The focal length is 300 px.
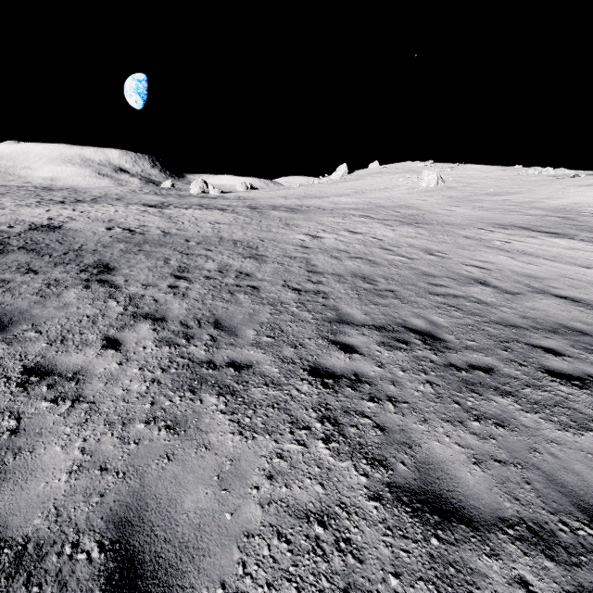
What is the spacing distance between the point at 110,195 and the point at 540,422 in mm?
54760

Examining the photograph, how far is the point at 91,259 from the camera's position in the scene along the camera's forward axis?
10234 mm

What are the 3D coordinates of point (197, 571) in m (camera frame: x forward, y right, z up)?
(2.16, -0.72, -2.00)

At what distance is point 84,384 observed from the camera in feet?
13.2

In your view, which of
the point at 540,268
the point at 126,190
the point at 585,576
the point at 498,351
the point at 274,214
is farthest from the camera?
the point at 126,190

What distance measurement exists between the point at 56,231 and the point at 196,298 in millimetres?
12637

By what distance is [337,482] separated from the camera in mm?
2908

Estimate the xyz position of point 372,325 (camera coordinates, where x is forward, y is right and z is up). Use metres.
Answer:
(6.51, 1.66, -0.64)

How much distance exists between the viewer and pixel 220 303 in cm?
718

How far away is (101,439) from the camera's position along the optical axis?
3.21 m

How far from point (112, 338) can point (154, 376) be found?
158 centimetres

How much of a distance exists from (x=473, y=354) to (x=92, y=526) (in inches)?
234

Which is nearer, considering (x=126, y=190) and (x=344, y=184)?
(x=344, y=184)

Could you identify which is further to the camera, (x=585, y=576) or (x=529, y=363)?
(x=529, y=363)

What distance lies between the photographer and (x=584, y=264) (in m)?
13.1

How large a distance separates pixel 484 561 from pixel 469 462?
1019mm

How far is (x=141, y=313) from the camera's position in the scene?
6.33 metres

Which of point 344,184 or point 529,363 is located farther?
point 344,184

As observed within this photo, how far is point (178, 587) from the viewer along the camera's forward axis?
6.78 ft

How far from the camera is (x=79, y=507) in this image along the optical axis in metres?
2.53

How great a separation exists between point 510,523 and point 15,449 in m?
4.81

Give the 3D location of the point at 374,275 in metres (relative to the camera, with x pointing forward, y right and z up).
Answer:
(10.45, 2.76, 0.73)

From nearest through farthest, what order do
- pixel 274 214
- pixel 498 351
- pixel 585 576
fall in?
pixel 585 576
pixel 498 351
pixel 274 214
